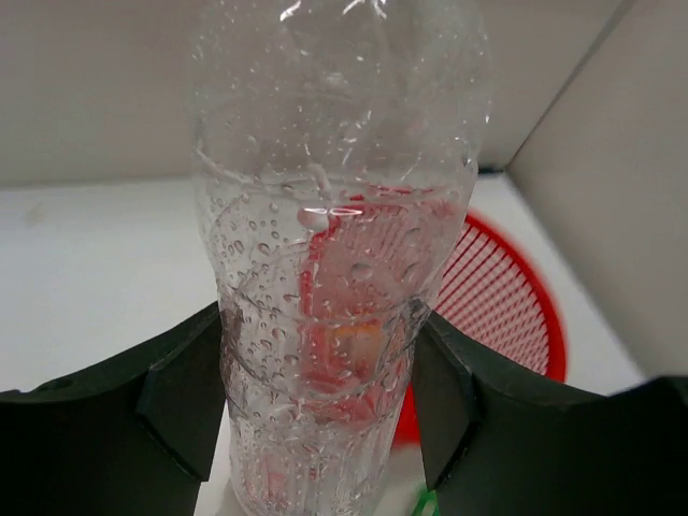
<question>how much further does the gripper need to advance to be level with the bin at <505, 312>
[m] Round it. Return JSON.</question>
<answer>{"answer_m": 0.17}</answer>
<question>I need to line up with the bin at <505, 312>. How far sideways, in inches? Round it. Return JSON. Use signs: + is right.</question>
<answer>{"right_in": 8}</answer>
